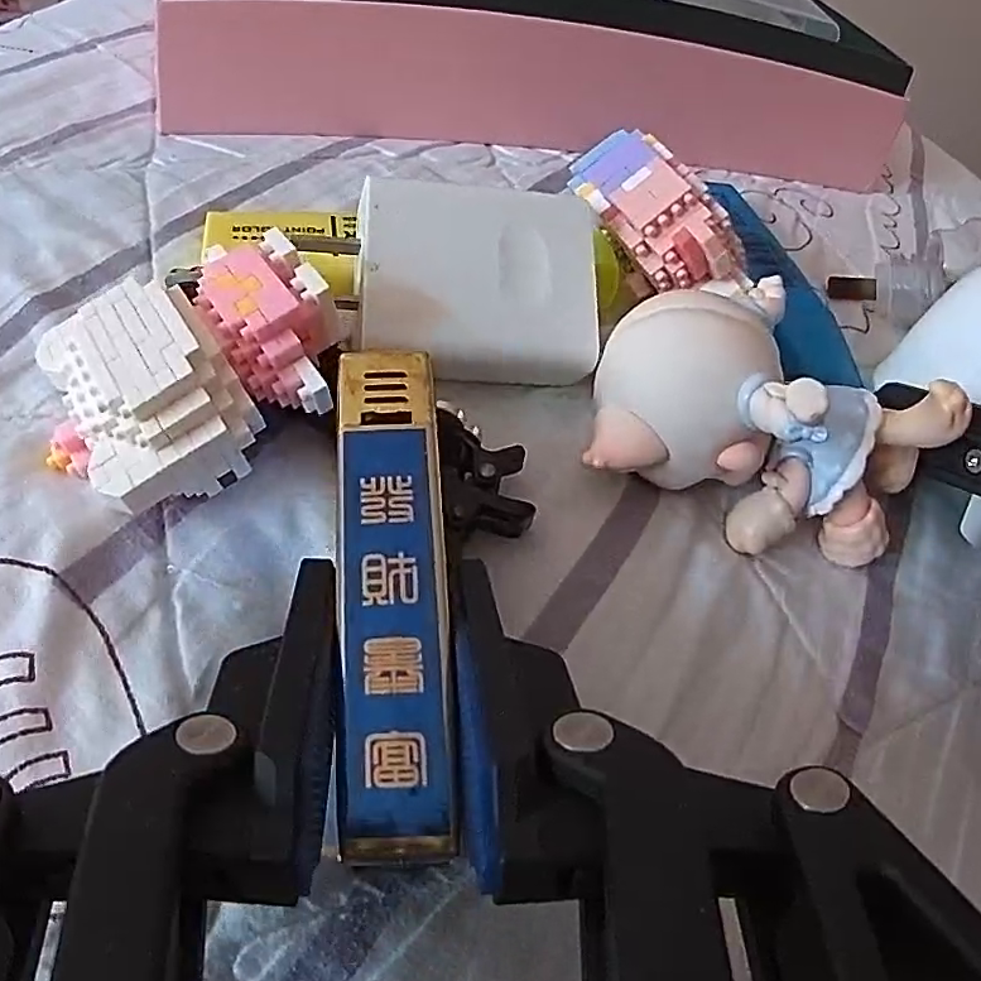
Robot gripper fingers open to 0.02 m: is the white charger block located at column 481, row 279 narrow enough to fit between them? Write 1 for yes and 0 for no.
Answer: 0
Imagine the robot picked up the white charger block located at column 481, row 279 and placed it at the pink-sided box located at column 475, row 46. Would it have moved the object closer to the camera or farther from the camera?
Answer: farther
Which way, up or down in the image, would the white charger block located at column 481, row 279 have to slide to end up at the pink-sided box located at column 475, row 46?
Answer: up
